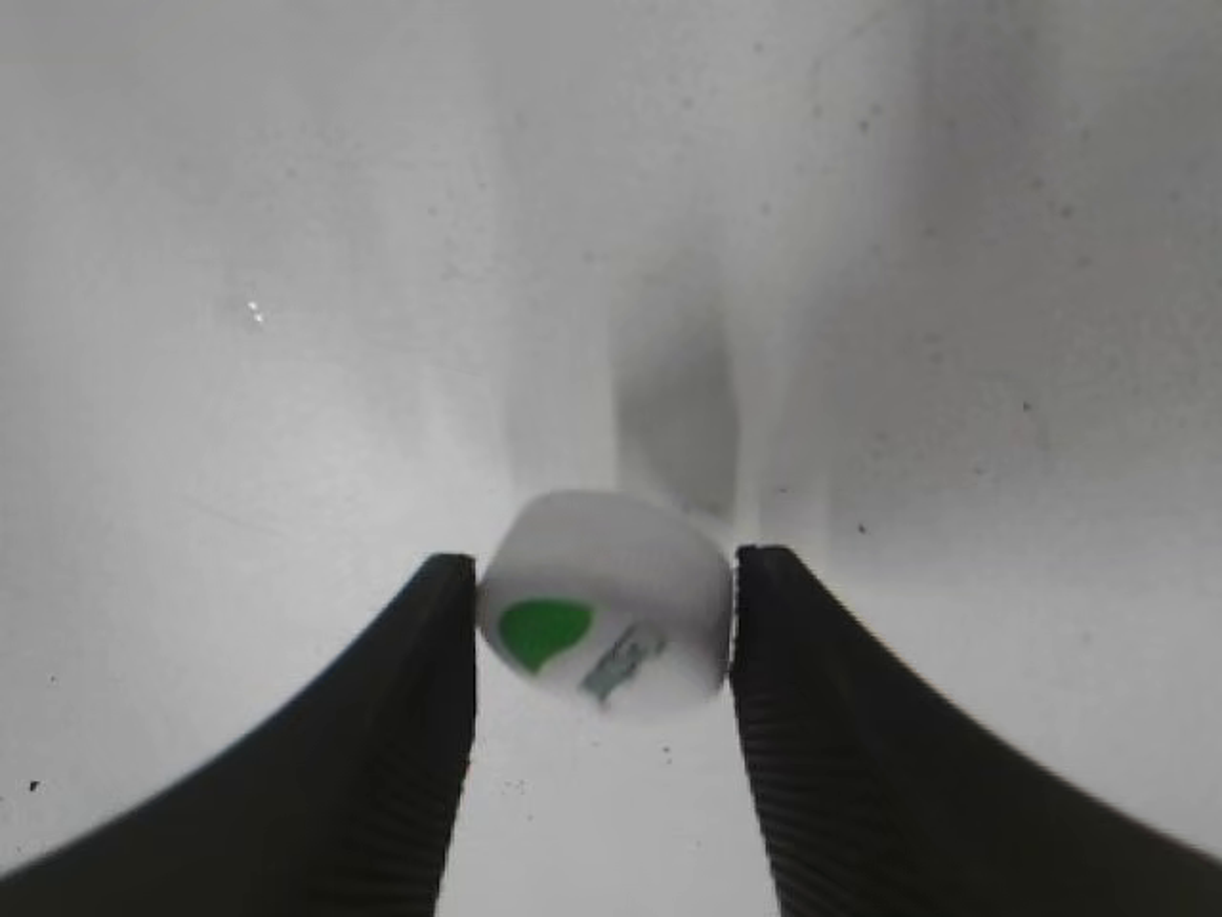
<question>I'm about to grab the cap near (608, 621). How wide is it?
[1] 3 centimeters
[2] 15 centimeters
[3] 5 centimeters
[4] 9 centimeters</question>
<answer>1</answer>
